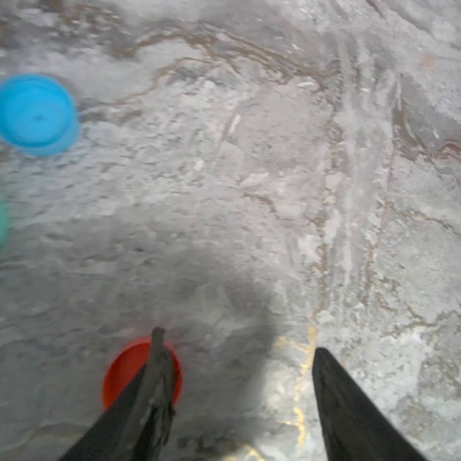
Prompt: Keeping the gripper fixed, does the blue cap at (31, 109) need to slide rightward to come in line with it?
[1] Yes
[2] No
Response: [1]

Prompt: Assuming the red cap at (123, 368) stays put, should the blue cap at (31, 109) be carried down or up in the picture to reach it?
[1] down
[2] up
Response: [1]

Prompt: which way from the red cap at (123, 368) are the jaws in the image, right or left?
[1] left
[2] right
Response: [2]

